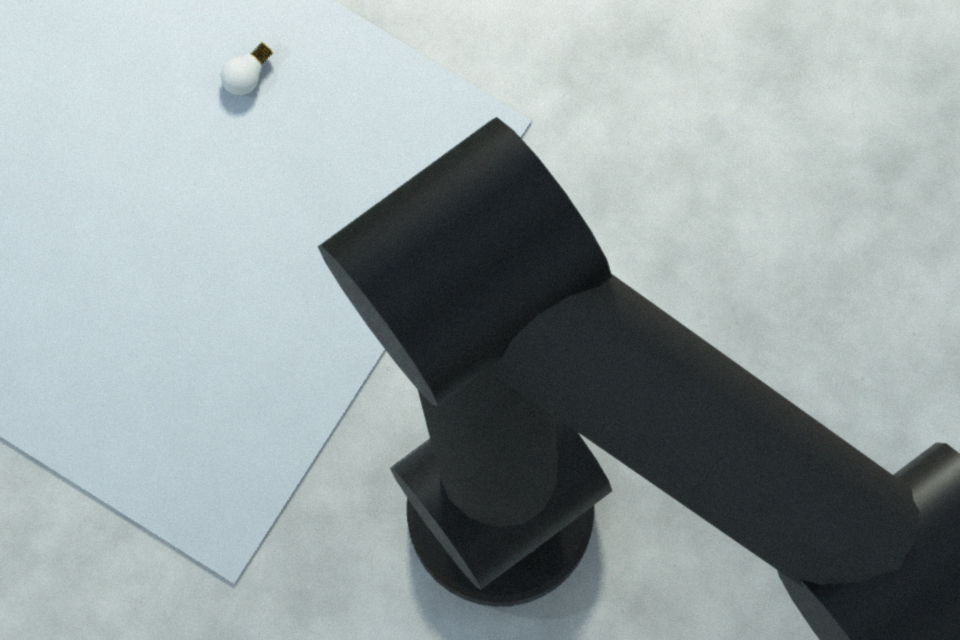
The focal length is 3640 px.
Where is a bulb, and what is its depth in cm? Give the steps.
Position in the image: (244, 70)
Edge pixels: (226, 89), (267, 47)
Size in pixels = √((267 - 226)² + (89 - 47)²) = 59 px
Real size ≈ 4.0 cm
Depth = focal length × real size / size in pixels = 3640 × 4.0 / 59 = 246.8 cm
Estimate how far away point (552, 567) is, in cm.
233.8
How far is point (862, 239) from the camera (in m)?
2.412
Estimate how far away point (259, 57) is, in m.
2.417
